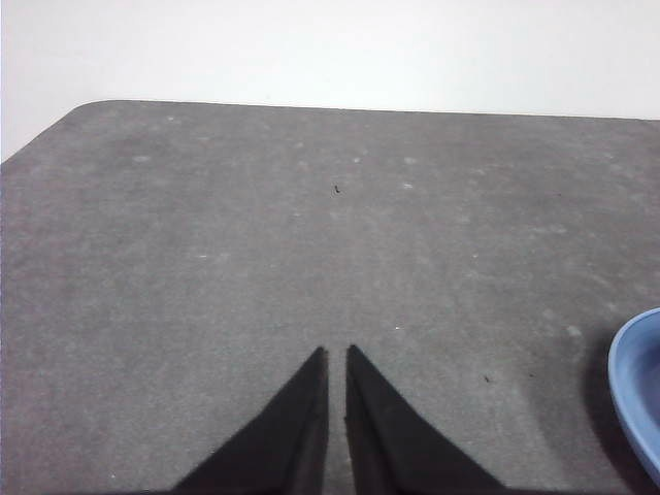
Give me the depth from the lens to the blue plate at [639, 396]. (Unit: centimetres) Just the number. 27.1
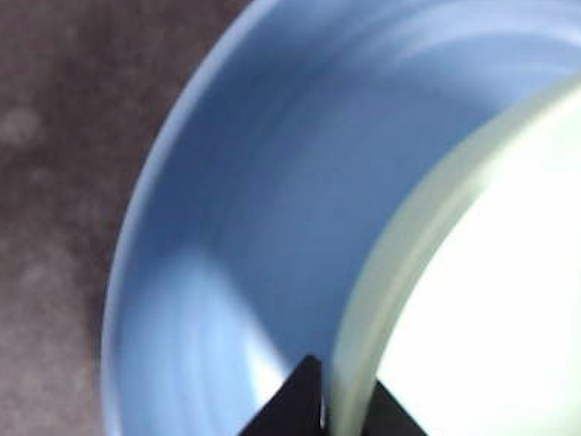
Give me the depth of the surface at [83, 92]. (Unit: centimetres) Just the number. 14.6
